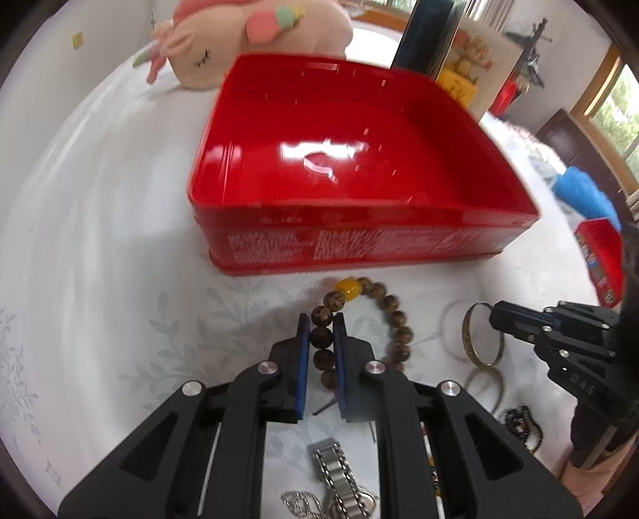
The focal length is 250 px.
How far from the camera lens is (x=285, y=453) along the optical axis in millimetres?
107

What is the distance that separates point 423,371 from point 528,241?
0.229 metres

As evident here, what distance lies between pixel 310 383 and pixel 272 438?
4.1cm

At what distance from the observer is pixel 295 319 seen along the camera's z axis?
0.144 metres

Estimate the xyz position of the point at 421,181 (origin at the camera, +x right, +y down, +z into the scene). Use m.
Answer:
(0.100, -0.081, 0.221)

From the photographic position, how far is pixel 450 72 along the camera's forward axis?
248 mm

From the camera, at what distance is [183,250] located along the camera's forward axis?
0.150 metres

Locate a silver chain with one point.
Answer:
(300, 501)

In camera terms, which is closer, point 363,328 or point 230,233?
point 230,233

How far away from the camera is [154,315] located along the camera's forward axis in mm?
128

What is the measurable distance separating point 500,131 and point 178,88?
0.632 metres

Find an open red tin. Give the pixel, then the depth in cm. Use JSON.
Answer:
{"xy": [240, 256], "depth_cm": 12.6}

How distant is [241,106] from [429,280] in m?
0.265

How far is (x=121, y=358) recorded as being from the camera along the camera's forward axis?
11.0 cm

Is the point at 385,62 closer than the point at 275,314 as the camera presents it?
No

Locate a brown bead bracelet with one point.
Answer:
(397, 319)

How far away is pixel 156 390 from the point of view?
10.8 cm

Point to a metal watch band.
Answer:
(338,475)

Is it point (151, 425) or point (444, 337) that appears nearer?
point (151, 425)

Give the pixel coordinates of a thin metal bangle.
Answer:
(481, 339)

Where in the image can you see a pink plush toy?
(224,44)

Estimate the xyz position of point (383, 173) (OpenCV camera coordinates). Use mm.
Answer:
(59, -85, 215)

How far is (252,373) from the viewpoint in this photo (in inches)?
2.97
